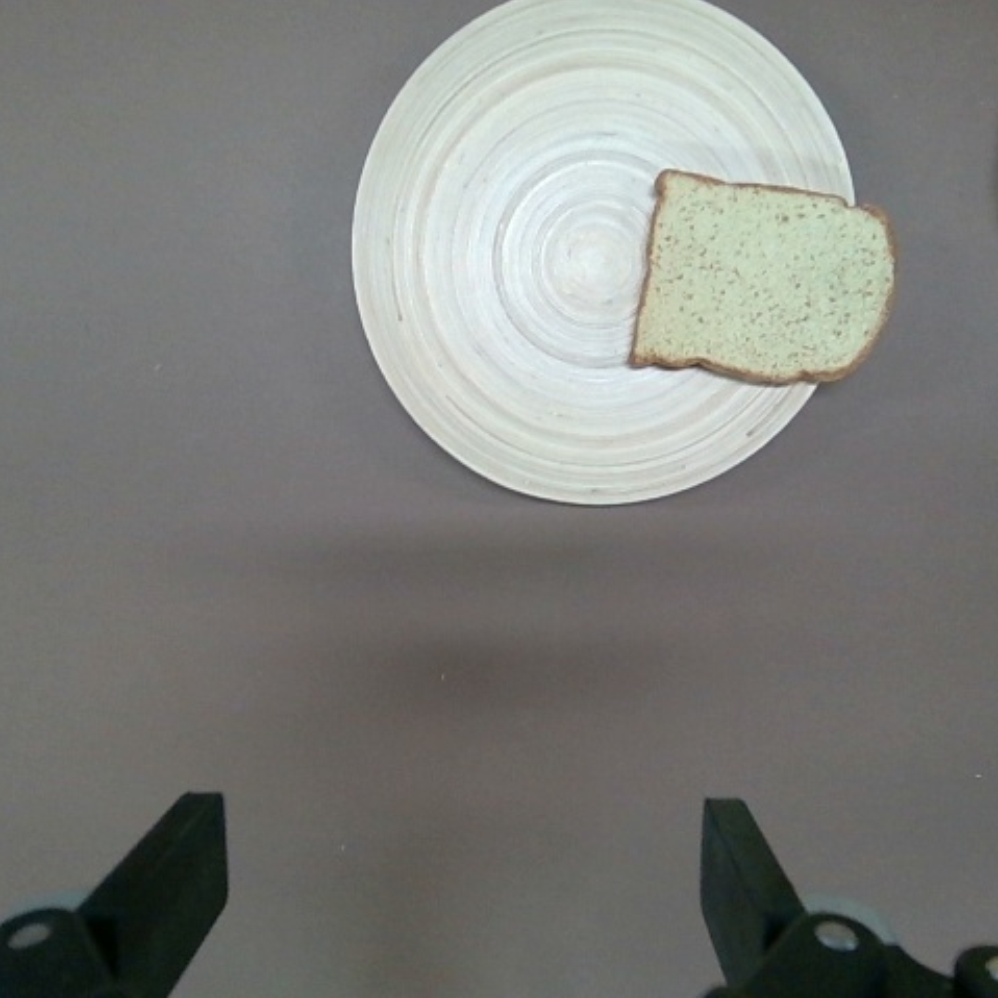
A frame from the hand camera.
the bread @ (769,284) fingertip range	396mm.
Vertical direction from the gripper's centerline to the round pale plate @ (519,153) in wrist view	Up.
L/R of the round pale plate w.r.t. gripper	Right.
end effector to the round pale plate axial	351mm.
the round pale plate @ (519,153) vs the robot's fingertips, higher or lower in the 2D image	Higher.
